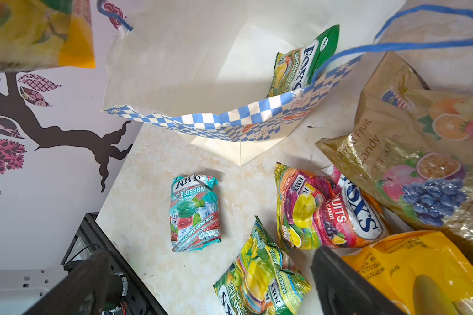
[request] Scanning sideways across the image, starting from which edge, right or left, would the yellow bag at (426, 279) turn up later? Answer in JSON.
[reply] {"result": "left"}
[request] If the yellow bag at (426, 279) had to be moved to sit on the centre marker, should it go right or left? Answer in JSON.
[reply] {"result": "left"}
